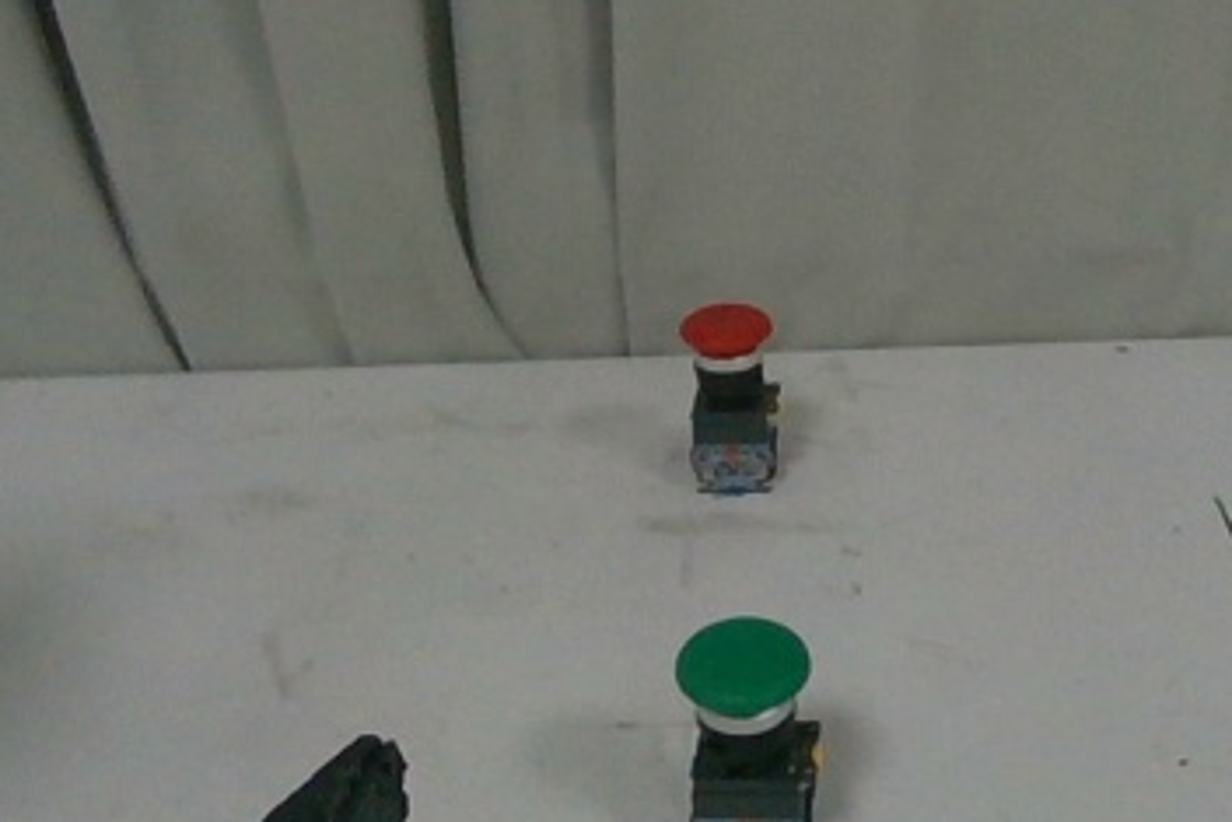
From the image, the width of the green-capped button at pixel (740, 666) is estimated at 3.7 centimetres.
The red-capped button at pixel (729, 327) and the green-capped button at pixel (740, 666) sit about 21.8 centimetres from each other.
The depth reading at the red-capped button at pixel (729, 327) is 58.1 centimetres.
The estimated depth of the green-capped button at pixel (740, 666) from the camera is 39.3 centimetres.
